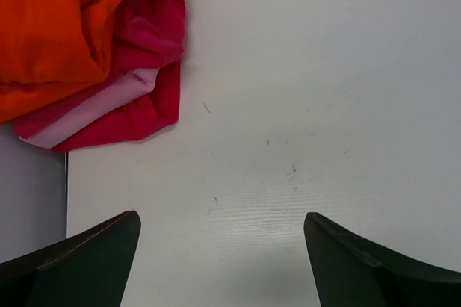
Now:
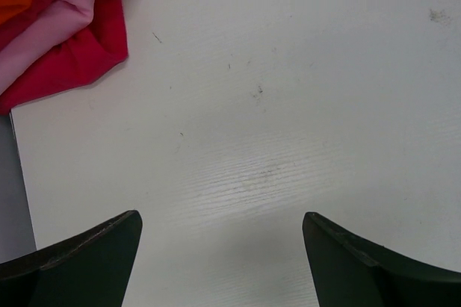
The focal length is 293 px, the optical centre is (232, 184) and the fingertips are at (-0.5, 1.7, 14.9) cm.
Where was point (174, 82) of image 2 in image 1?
[215, 148]
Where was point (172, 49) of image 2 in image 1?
[217, 120]
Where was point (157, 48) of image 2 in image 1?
[204, 116]
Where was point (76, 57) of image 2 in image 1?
[133, 118]
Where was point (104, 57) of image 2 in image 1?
[156, 120]
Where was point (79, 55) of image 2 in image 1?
[136, 116]
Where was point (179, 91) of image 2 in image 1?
[219, 158]
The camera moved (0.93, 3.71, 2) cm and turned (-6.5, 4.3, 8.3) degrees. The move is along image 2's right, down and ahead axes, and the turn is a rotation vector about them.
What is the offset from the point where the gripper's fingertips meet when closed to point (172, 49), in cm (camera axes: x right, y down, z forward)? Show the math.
Same point in image 1: (217, 120)
Lens distortion: small
With the camera's turn undone = (217, 120) rotated by (6.5, -4.3, -8.3) degrees = (182, 88)
Disparity in y = 88 - 49 = 39 px
Pixels from centre = 88 - 184 = -96 px
Depth = (focal length * move down - pixels from centre * move ahead) / disparity = (293 * 3.71 - (-96) * 2) / 39 = (1087.03 - (-192)) / 39 = 1279.03 / 39 = 32.8 cm
Right of the camera = (x - centre x) * depth / focal length = (172 - 232) * 32.8 / 293 = -6.7 cm
Down from the camera = (y - centre y) * depth / focal length = (49 - 184) * 32.8 / 293 = -15.1 cm
From the fingertips = (right, down, depth) - fingertips = (-6.7, -15.1, 32.8) - (-0.5, 1.7, 14.9) = (-6.2, -16.8, 17.9) cm
Is that point where the fingertips would close? no
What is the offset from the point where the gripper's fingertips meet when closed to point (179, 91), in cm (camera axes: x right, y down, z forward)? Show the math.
Same point in image 1: (219, 158)
Lens distortion: small
With the camera's turn undone = (219, 158) rotated by (6.5, -4.3, -8.3) degrees = (190, 128)
Disparity in y = 128 - 91 = 37 px
Pixels from centre = 128 - 184 = -56 px
Depth = (focal length * move down - pixels from centre * move ahead) / disparity = (293 * 3.71 - (-56) * 2) / 37 = (1087.03 - (-112)) / 37 = 1199.03 / 37 = 32.4 cm
Right of the camera = (x - centre x) * depth / focal length = (179 - 232) * 32.4 / 293 = -5.9 cm
Down from the camera = (y - centre y) * depth / focal length = (91 - 184) * 32.4 / 293 = -10.3 cm
From the fingertips = (right, down, depth) - fingertips = (-5.9, -10.3, 32.4) - (-0.5, 1.7, 14.9) = (-5.4, -12.0, 17.5) cm
Is that point where the fingertips would close? no
